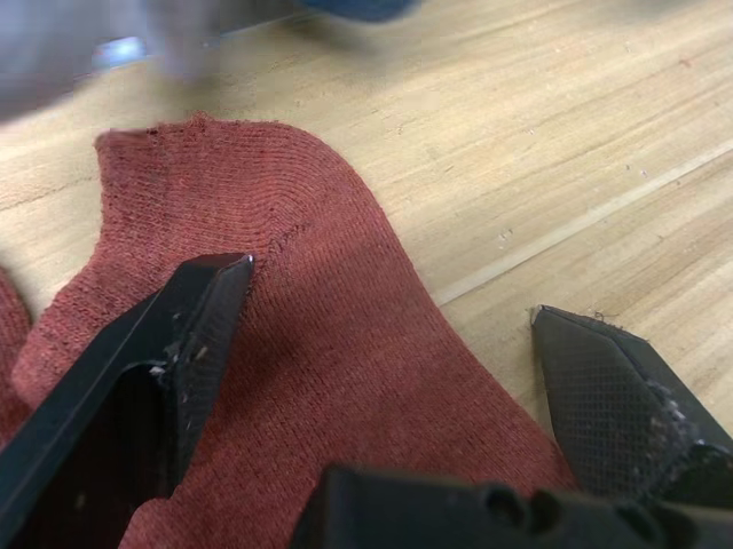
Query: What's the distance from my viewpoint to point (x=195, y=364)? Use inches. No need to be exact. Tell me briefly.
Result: The camera is separated from point (x=195, y=364) by 3 in.
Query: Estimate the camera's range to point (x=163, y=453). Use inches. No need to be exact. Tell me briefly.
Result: Relative to the camera, point (x=163, y=453) sits at a depth of 3 in.
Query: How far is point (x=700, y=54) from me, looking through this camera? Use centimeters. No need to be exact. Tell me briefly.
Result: The distance from the camera to point (x=700, y=54) is 17 cm.
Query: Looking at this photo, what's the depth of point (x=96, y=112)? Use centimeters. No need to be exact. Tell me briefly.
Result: The range from the camera to point (x=96, y=112) is 12 cm.
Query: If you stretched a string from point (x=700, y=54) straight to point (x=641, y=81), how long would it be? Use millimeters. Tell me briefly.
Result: distance from point (x=700, y=54) to point (x=641, y=81) is roughly 30 mm
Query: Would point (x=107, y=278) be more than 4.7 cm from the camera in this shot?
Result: yes
